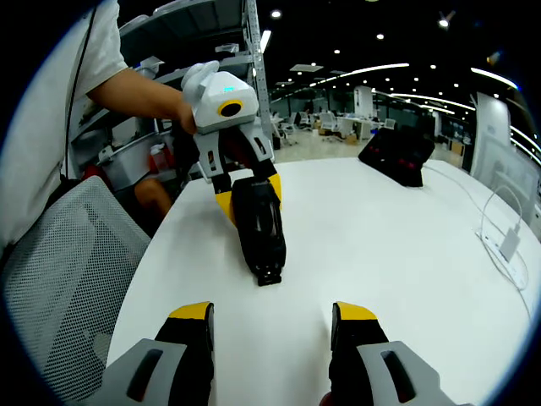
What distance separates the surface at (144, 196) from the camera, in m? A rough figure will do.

0.82

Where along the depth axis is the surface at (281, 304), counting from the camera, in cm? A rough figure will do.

15

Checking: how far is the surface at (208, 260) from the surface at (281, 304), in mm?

107

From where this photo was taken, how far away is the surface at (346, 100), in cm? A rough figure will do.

438

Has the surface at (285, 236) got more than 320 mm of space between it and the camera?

No.

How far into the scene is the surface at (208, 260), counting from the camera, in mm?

208

